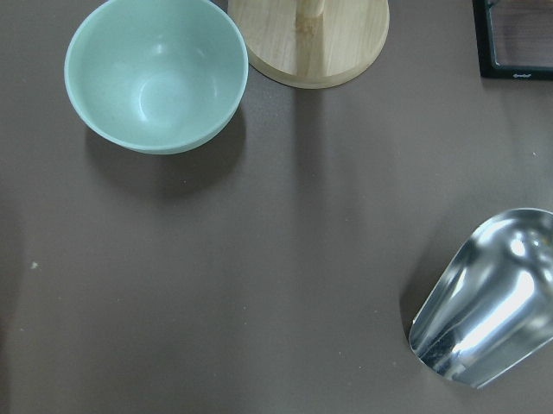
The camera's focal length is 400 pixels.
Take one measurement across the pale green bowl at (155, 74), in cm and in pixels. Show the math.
Actual span: about 13.3 cm
Edge pixels: (64, 77), (247, 77)
Span in pixels = 247 - 64 = 183 px
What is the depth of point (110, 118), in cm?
31.4
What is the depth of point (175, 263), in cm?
32.5
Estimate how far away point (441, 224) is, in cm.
34.3
